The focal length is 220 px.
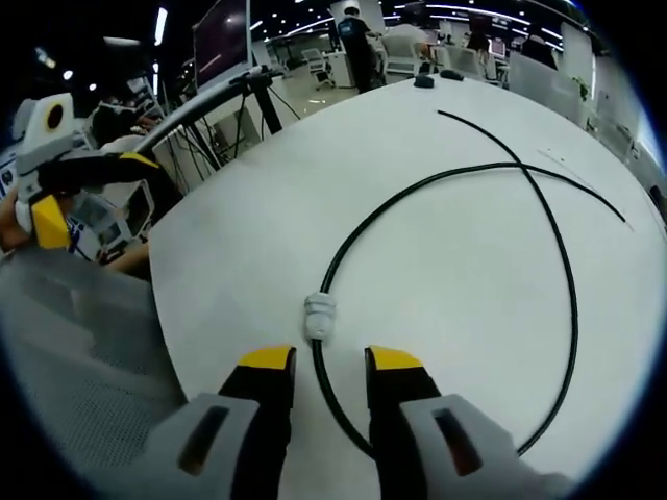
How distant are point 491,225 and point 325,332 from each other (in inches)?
6.97

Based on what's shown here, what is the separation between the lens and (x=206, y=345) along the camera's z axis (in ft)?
0.517

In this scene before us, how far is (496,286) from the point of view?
13.7 cm

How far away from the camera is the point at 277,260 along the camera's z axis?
19.7cm

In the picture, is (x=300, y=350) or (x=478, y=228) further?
(x=478, y=228)

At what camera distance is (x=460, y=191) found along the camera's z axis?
0.203m

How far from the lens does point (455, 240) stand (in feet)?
0.558

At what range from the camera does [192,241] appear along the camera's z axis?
24.8 cm

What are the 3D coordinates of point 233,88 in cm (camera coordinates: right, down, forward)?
(-16.8, -27.3, 26.4)

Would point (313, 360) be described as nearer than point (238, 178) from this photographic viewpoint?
Yes

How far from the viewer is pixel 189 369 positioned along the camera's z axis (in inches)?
5.71

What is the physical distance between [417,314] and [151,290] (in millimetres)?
317

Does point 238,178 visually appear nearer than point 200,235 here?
No

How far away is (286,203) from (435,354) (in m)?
0.212

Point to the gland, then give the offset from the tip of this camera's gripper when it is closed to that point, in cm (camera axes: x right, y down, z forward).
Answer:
(318,316), offset (-1.5, -1.8, 1.8)

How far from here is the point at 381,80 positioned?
2687 millimetres

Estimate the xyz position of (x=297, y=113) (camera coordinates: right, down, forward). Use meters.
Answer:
(-0.539, -2.040, 2.759)

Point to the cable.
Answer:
[414, 188]

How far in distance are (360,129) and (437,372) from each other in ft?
1.169
